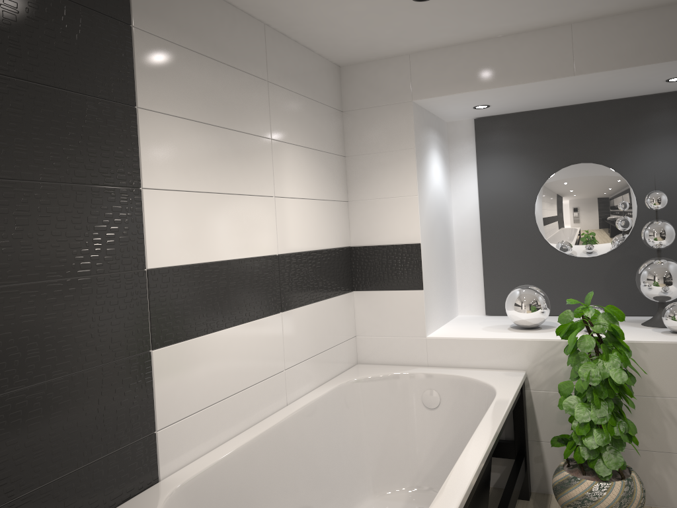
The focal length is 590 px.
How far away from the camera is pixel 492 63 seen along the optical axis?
327 centimetres

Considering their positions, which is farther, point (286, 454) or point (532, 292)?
point (532, 292)

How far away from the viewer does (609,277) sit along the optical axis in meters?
3.80

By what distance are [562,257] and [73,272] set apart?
3152 mm

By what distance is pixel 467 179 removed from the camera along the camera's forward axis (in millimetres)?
4187

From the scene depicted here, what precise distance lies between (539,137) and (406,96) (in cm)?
107

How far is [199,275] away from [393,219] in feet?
5.06

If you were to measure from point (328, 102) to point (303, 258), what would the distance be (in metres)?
1.00

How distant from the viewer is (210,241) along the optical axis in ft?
7.72

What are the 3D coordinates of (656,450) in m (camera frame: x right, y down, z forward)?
(1.62, 1.10, 2.98)

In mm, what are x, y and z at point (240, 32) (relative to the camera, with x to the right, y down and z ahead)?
(-439, -909, 2639)

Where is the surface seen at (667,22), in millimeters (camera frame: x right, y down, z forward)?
(1635, -1056, 2913)

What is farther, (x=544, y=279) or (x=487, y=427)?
(x=544, y=279)

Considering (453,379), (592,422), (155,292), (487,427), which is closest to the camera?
(155,292)

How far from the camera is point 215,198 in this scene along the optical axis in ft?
7.88

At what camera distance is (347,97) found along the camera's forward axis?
11.9 ft

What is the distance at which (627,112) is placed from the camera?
3.73 meters

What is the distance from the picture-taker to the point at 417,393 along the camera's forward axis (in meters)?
3.32

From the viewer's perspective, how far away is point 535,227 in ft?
13.0

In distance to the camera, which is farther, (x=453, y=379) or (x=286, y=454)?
(x=453, y=379)

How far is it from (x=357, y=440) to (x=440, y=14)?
7.41 ft

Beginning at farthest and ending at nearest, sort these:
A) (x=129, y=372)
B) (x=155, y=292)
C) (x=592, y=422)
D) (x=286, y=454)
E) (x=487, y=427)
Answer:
(x=592, y=422) > (x=286, y=454) > (x=487, y=427) > (x=155, y=292) > (x=129, y=372)

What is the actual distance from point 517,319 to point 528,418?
57 centimetres
